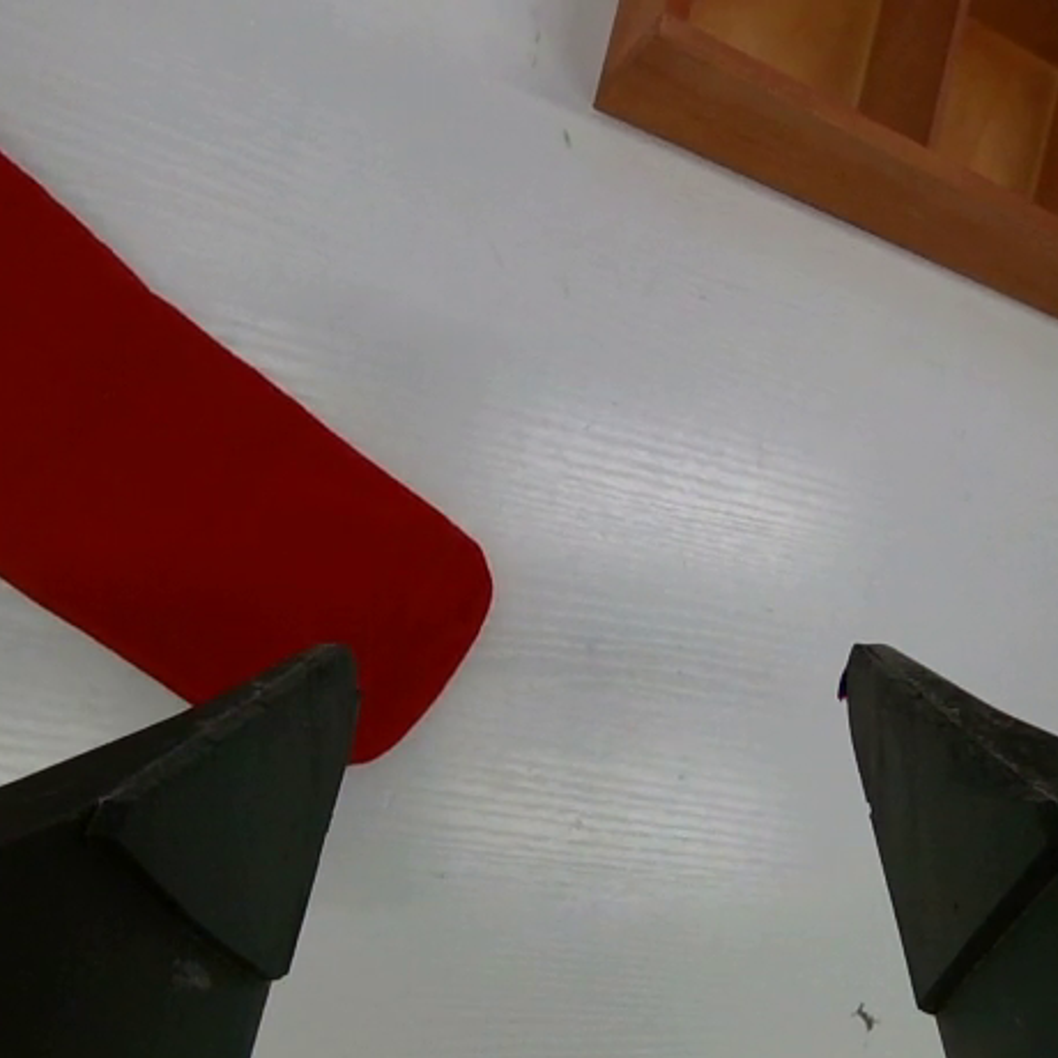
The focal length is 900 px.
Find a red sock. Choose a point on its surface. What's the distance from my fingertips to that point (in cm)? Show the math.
Where the fingertips would meet: pixel (599, 663), depth ≈ 14.9 cm
Red sock: pixel (83, 438), depth ≈ 22.1 cm
Ahead = object depth - fingertip depth = 22.1 - 14.9 = 7.2 cm
Right of the fingertips ≈ -13.0 cm
Down from the fingertips ≈ -4.8 cm
Straight-line distance = √(ahead² + right² + down²) = √(7.2² + (-13.0)² + (-4.8)²) = 15.6 cm
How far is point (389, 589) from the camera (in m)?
0.251
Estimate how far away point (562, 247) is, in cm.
27.1
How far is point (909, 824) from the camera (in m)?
0.119
